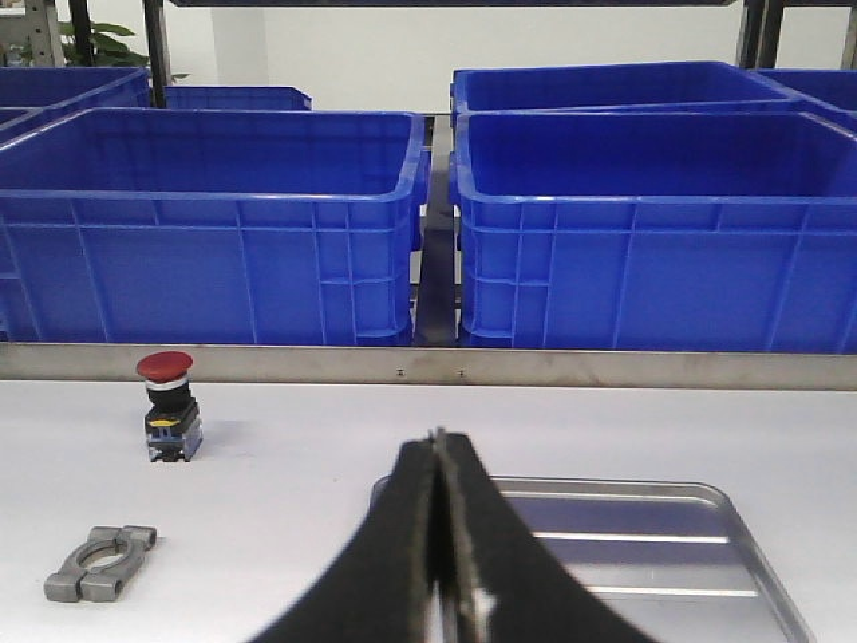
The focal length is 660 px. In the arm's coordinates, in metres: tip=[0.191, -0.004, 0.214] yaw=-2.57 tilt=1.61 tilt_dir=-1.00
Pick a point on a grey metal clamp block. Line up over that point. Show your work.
Grey metal clamp block: at (72, 583)
Spot straight below the gripper: below the image
Offset right in the image ≈ -0.203 m
Offset up in the image ≈ 0.193 m
Image right, in the arm's axes = (cos(yaw), sin(yaw)) = (cos(-2.57), sin(-2.57)) = (-0.841, -0.541)
Image up, in the arm's axes = (-sin(yaw), cos(yaw)) = (0.541, -0.841)
Move = offset right × image right + offset up × image up = -0.203 × (-0.841, -0.541) + 0.193 × (0.541, -0.841) = (0.275, -0.052) m
Target = tip + move = (0.191, -0.004) + (0.275, -0.052) = (0.466, -0.056) m
Distance to move = √(0.275² + (-0.052)²) = 0.280 m
Lined up before the move (within 0.02 m)? 0.280 ≥ 0.02, so no
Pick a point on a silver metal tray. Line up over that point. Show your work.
Silver metal tray: at (664, 552)
Spot straight below the gripper: below the image
Offset right in the image ≈ 0.130 m
Offset up in the image ≈ 0.232 m
Image right, in the arm's axes = (cos(yaw), sin(yaw)) = (cos(-2.57), sin(-2.57)) = (-0.841, -0.541)
Image up, in the arm's axes = (-sin(yaw), cos(yaw)) = (0.541, -0.841)
Move = offset right × image right + offset up × image up = 0.130 × (-0.841, -0.541) + 0.232 × (0.541, -0.841) = (0.016, -0.265) m
Target = tip + move = (0.191, -0.004) + (0.016, -0.265) = (0.207, -0.269) m
Distance to move = √(0.016² + (-0.265)²) = 0.265 m
Lined up before the move (within 0.02 m)? 0.265 ≥ 0.02, so no
